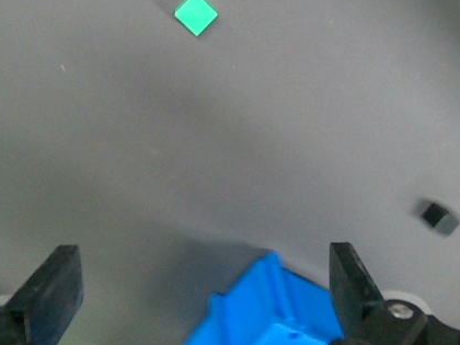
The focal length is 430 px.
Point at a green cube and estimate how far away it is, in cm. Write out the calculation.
Pixel: (194, 12)
Edge pixels: (183, 1), (207, 25)
Apparent size = sqrt((207 - 183)^2 + (25 - 1)^2) = 34 px
Physical size ≈ 3.8 cm
Depth = focal length * physical size / apparent size = 430 * 3.8 / 34 = 48.1 cm
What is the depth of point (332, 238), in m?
0.670
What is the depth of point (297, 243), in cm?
66.7
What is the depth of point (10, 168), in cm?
56.8
